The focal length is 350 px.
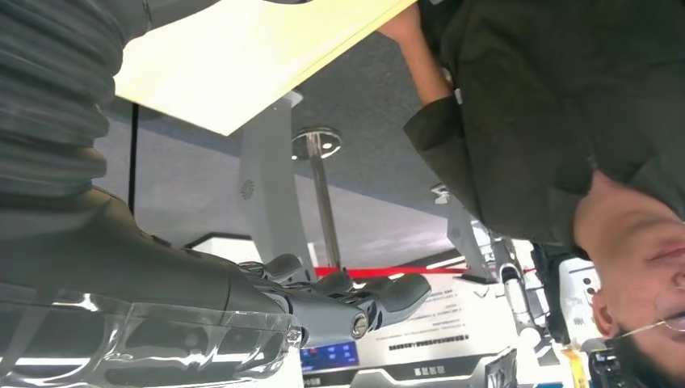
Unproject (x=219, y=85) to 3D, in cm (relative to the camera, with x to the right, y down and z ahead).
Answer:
(-19.8, -18.3, 56.1)

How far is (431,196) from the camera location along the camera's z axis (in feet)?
12.409

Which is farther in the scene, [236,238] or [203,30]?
[236,238]

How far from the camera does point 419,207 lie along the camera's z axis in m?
4.062

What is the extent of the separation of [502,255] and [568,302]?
0.333 m

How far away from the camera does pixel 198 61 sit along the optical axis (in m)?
0.507

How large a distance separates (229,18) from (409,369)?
7.332 meters

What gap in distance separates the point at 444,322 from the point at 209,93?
6.778 m

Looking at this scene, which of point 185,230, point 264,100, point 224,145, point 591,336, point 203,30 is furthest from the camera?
point 185,230

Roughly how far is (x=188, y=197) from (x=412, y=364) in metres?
5.792

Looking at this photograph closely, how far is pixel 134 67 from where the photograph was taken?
0.494m

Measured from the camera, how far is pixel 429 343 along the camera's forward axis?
6582 mm

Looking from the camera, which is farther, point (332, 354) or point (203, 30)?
point (332, 354)

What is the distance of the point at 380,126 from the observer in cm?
226.5

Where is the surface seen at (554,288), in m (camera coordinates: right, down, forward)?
(0.963, 0.407, 1.562)

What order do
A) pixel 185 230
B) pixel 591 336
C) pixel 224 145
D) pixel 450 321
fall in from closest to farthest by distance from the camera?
1. pixel 591 336
2. pixel 224 145
3. pixel 185 230
4. pixel 450 321

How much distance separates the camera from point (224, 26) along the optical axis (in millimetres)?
462

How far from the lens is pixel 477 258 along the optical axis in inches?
124.49

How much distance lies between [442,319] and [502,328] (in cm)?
108.6

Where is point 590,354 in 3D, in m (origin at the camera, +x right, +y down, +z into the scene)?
(1.124, 0.704, 1.552)

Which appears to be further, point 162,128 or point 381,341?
point 381,341

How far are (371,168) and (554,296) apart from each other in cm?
160.7

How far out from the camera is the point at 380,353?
7.138 meters
